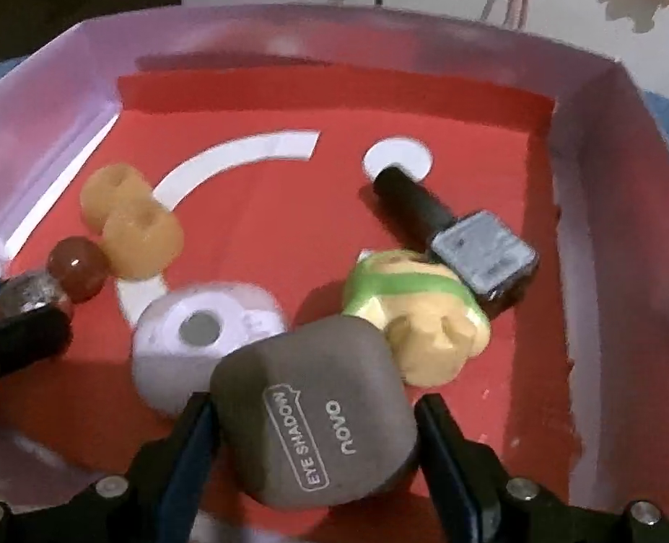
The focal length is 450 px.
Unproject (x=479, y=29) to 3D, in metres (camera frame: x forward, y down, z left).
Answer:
(0.177, -0.113, -0.068)

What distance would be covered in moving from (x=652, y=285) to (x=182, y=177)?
210 mm

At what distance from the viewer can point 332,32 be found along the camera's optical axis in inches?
7.85

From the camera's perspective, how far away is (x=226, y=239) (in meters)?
0.187

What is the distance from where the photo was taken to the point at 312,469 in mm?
94

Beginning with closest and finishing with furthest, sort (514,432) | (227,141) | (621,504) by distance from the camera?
(621,504) < (514,432) < (227,141)

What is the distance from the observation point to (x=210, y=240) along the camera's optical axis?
186 mm

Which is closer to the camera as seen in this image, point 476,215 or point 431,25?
point 476,215

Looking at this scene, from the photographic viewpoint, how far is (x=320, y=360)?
0.103 m

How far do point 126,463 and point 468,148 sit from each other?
20.3 cm

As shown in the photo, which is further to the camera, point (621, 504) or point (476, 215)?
point (476, 215)

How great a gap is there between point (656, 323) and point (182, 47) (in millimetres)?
263

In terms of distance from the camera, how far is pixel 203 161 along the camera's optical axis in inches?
8.59

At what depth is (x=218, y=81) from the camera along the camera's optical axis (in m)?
0.229

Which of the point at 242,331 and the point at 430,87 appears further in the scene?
the point at 430,87

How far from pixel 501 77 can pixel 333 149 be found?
0.304 ft

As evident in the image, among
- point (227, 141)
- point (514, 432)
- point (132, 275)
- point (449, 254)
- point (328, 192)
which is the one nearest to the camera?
point (514, 432)

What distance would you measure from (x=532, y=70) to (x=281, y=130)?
134mm

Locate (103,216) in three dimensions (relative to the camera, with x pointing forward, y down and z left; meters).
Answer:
(0.183, -0.026, 0.106)

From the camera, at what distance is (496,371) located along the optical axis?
14.3 cm

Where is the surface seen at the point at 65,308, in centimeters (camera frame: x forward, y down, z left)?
(15.0, 1.4, 10.5)

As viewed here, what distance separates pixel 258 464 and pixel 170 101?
22.5 cm

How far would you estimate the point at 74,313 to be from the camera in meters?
0.165
